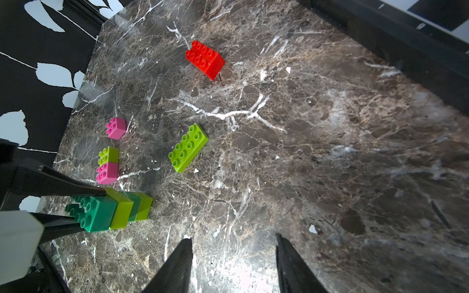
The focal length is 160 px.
Prompt: Suppose the camera were aimed squarely at the orange-red eight-stud brick @ column 205, row 58. Which way, left or right, should it pan to center the single small pink brick @ column 116, row 127?
Response: left

Prompt: If this photo were flipped top to bottom, would the orange-red eight-stud brick @ column 205, row 58 appear to the right or left of the single small pink brick @ column 116, row 127?
Response: right

